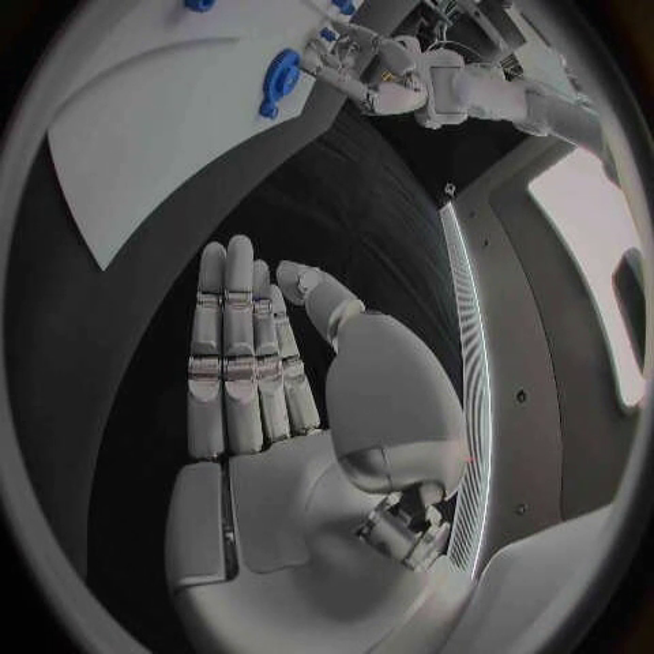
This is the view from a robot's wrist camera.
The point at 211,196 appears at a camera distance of twenty-three centimetres.
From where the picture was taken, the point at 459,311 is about one hundred sixty-eight centimetres away.
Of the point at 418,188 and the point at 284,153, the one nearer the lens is the point at 284,153.
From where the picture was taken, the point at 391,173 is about one hundred seventy-four centimetres away.
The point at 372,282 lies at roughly ninety-eight centimetres from the camera.
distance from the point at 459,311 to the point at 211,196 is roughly two hundred twenty-three centimetres
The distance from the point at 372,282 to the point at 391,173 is one hundred fifty-two centimetres.
